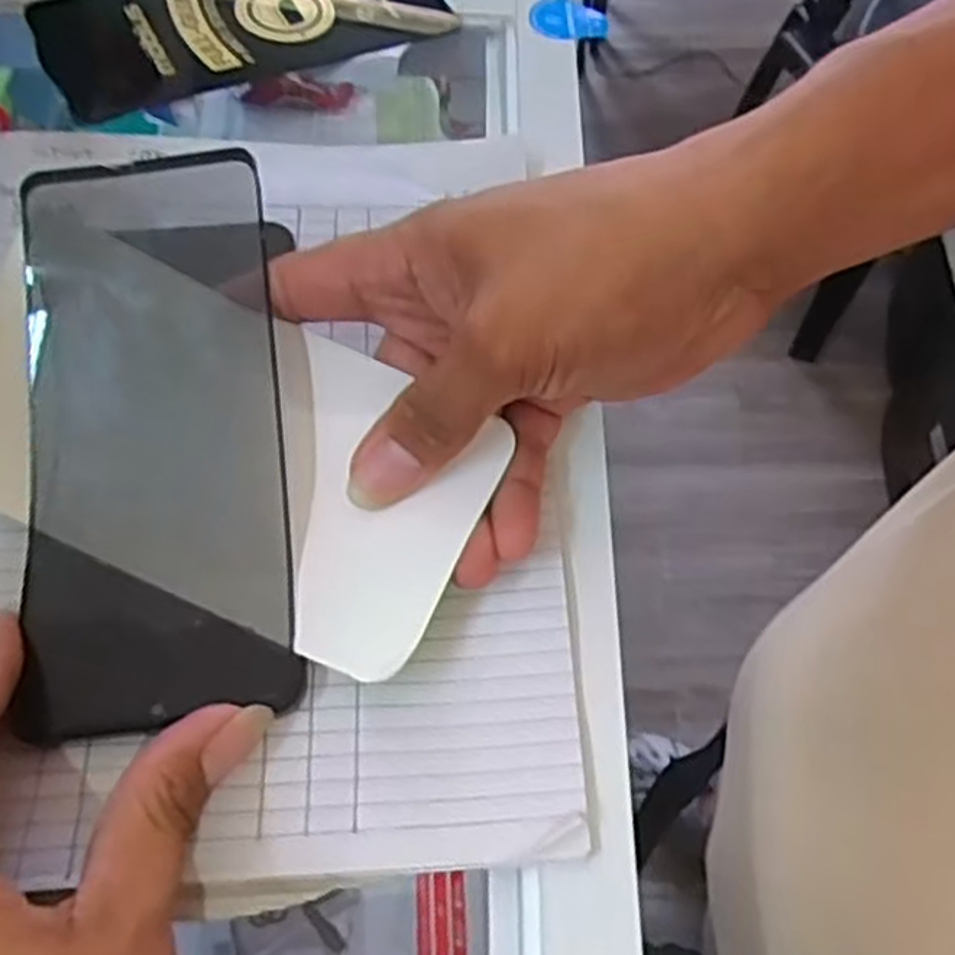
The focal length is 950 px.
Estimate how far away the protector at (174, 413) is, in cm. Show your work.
Edge pixels: (96, 165), (148, 732)
Physical span ≈ 16.2 cm
Apparent span = √((148 − 96)² + (732 − 165)²) = 569 px
Depth = focal length × physical span / apparent span = 950 × 16.2 / 569 = 27.0 cm
